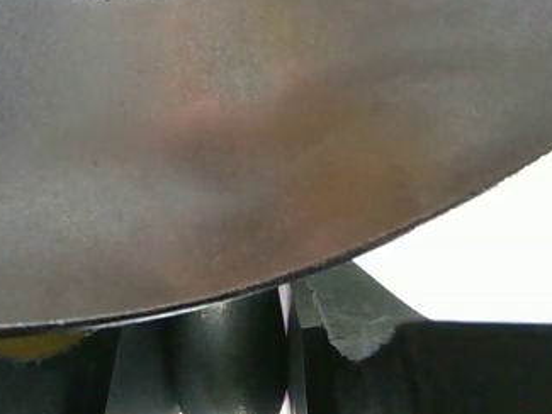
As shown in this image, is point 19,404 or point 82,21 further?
point 82,21

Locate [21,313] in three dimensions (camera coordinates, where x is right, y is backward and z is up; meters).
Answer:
(-0.030, -0.080, -0.012)

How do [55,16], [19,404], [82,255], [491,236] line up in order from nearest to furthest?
[19,404]
[82,255]
[55,16]
[491,236]

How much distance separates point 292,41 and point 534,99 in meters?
0.039

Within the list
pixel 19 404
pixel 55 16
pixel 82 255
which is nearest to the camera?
pixel 19 404

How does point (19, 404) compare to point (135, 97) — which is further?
point (135, 97)

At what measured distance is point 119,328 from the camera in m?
0.079

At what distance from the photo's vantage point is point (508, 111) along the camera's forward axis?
0.300ft

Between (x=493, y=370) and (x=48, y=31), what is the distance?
0.315ft

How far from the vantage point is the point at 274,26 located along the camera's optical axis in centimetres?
10.9

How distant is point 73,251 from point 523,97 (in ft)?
0.211

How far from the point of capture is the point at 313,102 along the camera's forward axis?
0.340 ft

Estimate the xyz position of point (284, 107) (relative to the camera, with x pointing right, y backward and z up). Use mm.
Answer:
(1, -105, 16)

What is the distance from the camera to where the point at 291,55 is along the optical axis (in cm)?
10.7

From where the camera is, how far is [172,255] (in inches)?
3.53

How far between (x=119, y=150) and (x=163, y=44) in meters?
0.021

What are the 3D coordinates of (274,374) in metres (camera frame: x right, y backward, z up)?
(0.000, -0.108, -0.026)

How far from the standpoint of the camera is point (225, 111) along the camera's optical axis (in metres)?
0.106

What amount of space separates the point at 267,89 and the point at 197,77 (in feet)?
0.039

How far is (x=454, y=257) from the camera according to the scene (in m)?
0.396

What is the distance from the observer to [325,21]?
107 mm

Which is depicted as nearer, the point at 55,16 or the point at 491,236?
the point at 55,16
